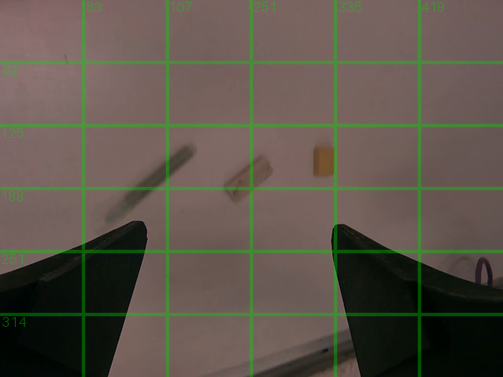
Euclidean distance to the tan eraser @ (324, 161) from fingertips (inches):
10
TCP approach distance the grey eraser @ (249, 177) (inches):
6
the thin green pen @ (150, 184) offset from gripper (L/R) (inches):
4 to the left
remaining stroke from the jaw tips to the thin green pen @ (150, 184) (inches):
5
